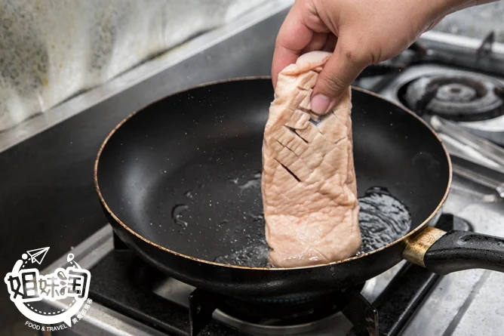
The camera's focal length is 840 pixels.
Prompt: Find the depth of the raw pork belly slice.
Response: ~0.688 meters.

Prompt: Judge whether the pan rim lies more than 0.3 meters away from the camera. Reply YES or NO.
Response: YES.

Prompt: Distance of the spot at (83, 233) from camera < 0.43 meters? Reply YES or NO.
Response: NO.

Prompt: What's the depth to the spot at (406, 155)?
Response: ~0.787 meters.

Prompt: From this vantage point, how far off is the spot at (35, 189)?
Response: ~0.732 meters.

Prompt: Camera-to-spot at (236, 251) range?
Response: ~0.708 meters.

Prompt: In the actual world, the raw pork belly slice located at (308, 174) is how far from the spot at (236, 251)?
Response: ~0.091 meters.

